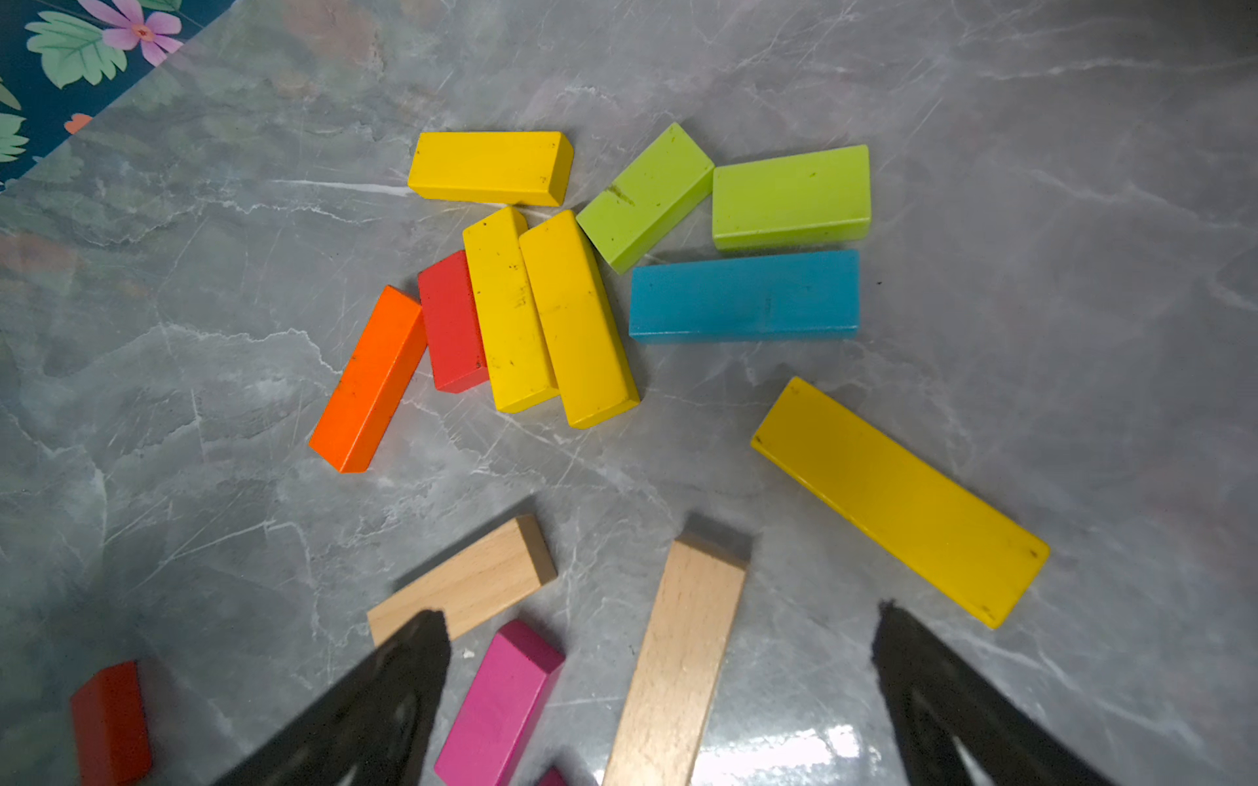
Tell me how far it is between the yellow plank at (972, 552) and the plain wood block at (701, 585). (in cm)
8.8 cm.

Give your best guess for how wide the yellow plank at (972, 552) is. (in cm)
2.9 cm.

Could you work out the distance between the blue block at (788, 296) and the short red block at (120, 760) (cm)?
41.6 cm.

